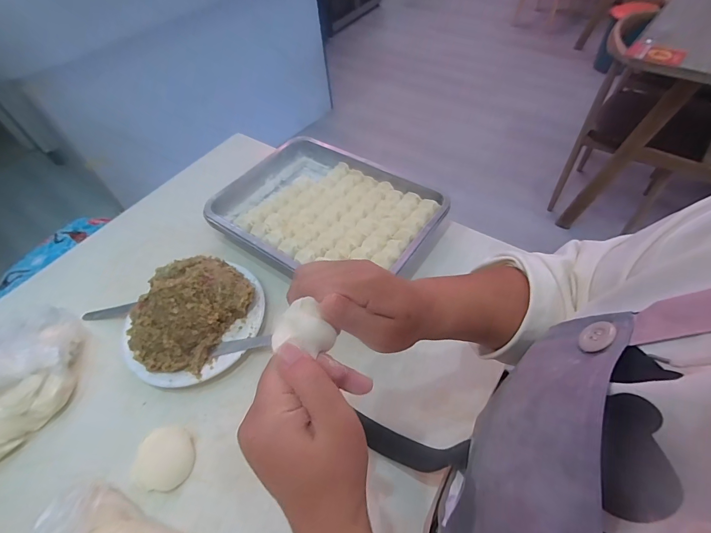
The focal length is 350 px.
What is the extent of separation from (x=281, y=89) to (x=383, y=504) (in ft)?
6.577

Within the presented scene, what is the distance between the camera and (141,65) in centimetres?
153.3

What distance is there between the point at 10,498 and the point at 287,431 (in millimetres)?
506

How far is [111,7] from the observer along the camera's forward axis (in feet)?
4.256

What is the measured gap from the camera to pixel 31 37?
1263 mm

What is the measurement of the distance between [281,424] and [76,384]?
0.521 m

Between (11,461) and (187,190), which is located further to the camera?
(187,190)

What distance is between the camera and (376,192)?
660mm

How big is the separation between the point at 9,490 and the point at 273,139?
1966 mm

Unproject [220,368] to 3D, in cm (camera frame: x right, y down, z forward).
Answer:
(-19.6, 14.8, 51.2)

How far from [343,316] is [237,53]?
6.193 feet

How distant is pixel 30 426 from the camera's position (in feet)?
1.600

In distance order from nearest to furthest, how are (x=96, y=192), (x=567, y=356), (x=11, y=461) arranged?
(x=567, y=356), (x=11, y=461), (x=96, y=192)

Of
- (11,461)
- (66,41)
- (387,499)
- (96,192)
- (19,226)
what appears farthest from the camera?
(96,192)

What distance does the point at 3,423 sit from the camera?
0.473 m

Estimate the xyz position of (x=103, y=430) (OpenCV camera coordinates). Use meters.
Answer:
(-0.344, 0.224, 0.483)

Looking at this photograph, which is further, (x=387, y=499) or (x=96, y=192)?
(x=96, y=192)

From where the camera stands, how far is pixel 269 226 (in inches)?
25.17

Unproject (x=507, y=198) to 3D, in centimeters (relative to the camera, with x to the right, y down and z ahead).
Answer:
(70.4, -31.5, 164.3)

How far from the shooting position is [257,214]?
2.144 feet

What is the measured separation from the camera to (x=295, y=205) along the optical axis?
663 mm

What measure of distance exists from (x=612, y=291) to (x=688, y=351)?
80 mm

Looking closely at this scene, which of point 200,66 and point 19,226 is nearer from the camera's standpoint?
point 200,66
